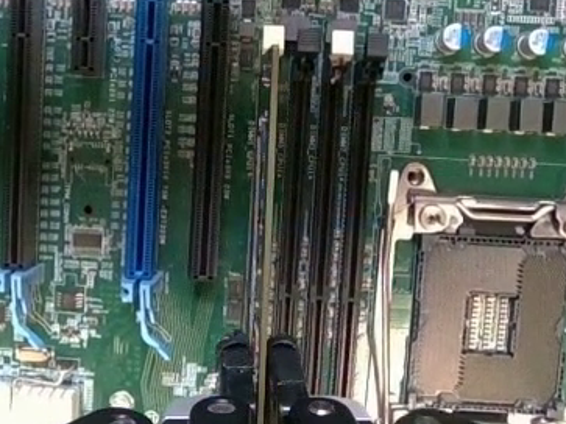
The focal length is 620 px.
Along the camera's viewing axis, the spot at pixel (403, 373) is 212 mm out.
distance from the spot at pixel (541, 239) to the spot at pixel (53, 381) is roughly 168 mm
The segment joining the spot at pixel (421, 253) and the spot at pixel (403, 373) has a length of 41 mm.
